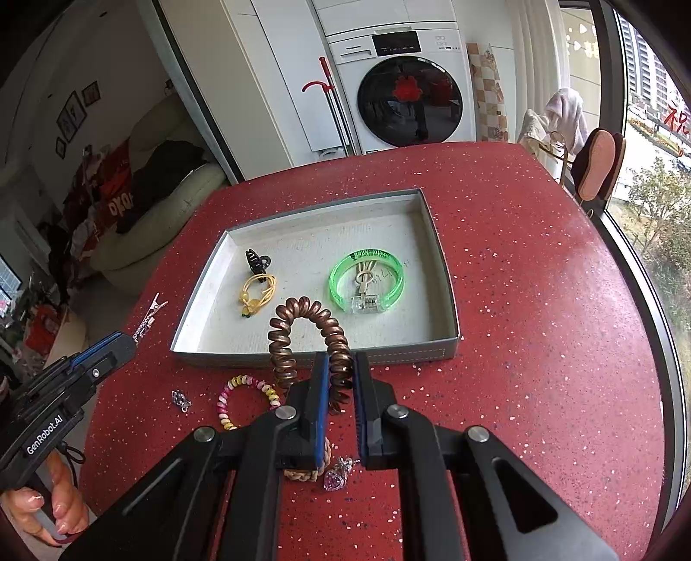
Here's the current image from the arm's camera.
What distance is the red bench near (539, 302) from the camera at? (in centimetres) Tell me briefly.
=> 20.4 centimeters.
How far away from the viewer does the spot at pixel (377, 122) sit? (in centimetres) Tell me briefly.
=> 106.8 centimeters or so.
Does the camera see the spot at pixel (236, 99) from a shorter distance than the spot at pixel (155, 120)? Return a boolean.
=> True
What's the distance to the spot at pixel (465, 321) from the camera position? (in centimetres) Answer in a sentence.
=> That's 22.1 centimeters.
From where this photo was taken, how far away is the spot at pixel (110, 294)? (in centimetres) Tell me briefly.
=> Close to 138.3 centimeters.
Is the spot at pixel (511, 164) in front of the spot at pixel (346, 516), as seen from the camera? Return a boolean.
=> False
